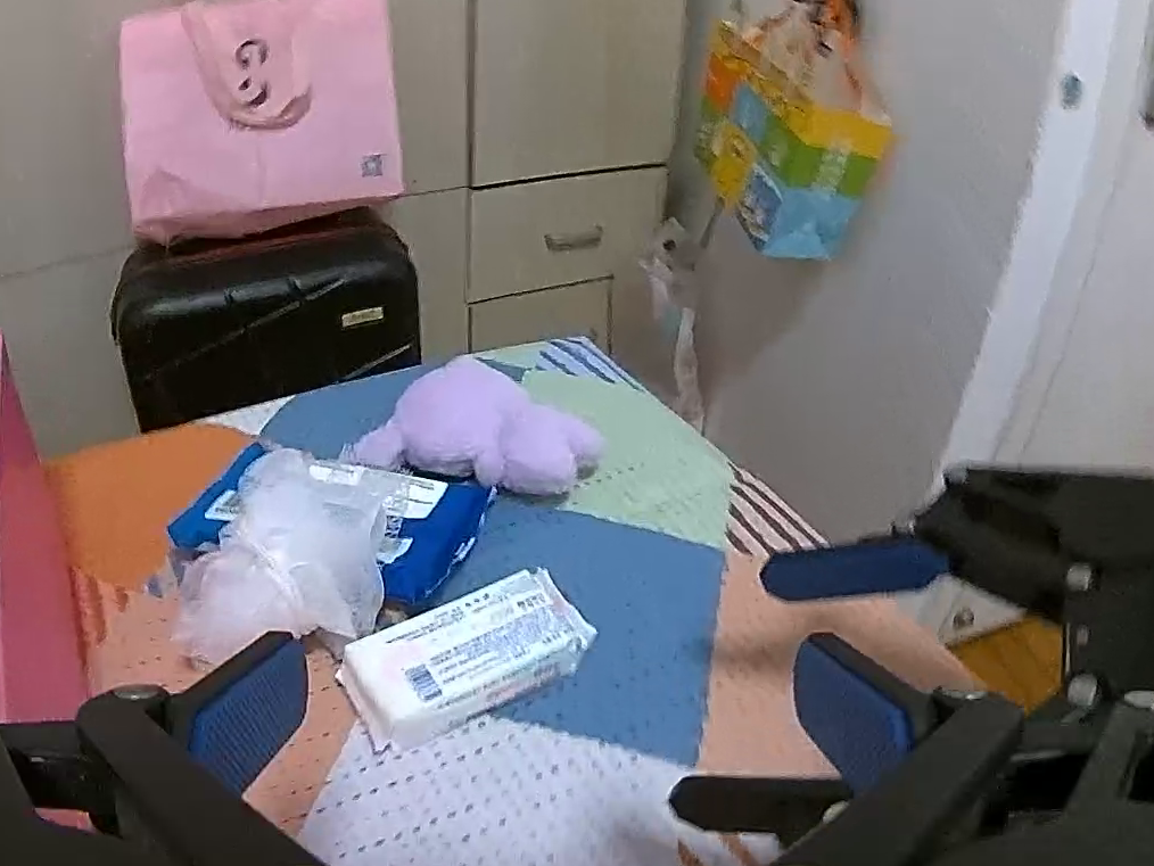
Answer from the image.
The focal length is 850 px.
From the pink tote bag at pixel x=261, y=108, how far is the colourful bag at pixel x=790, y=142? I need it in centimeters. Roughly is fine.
58cm
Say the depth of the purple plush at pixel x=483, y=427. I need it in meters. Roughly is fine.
0.40m
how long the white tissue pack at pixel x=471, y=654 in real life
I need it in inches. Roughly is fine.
4in
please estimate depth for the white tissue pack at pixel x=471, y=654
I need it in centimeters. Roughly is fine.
30cm
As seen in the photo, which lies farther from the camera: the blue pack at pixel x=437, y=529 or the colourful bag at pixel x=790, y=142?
the colourful bag
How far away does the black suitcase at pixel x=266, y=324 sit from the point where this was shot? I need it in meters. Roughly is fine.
0.89m
